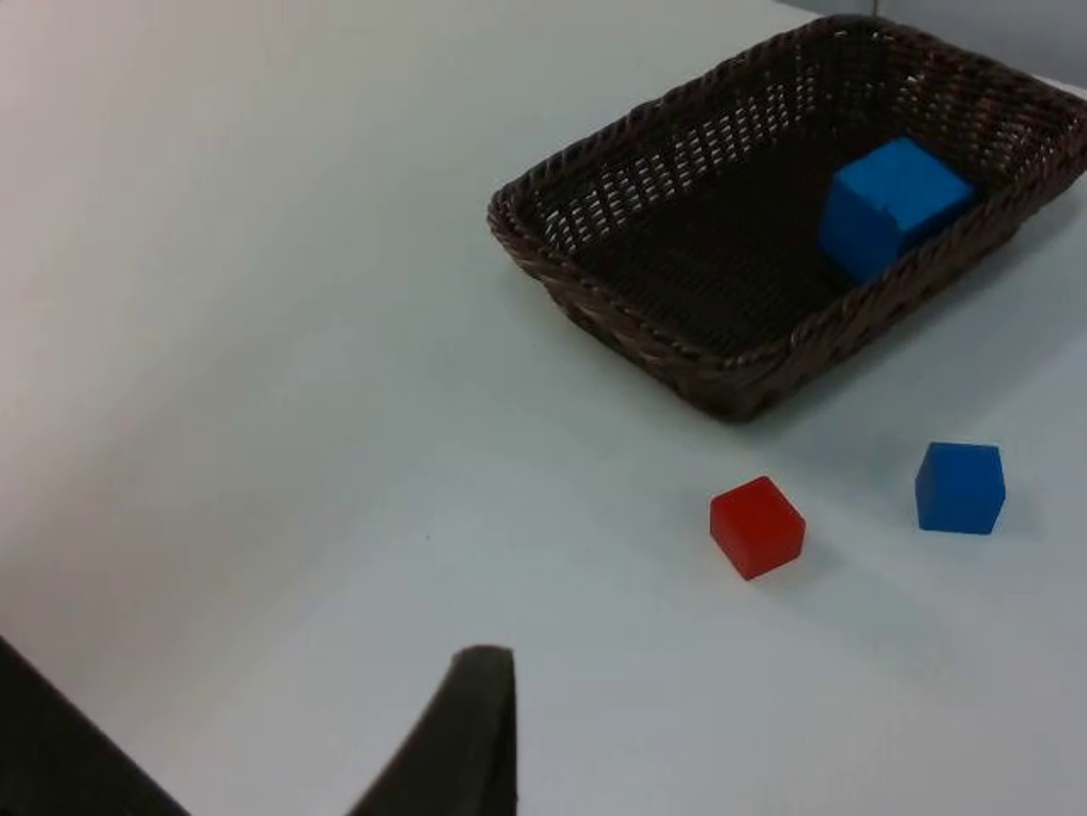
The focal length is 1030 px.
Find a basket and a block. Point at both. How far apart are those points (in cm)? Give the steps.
Basket: pixel (629, 313), depth ~ 47.1 cm
Block: pixel (892, 204), depth ~ 50.8 cm
Gap across the image ~ 14.3 cm
Depth gap = 50.8 - 47.1 = 3.7 cm
Distance = sqrt(gap across the image**2 + depth gap**2) = sqrt(14.3**2 + 3.7**2) = 14.8 cm
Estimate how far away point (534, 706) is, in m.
0.421
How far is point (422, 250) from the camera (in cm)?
61.5
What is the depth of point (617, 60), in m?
0.738
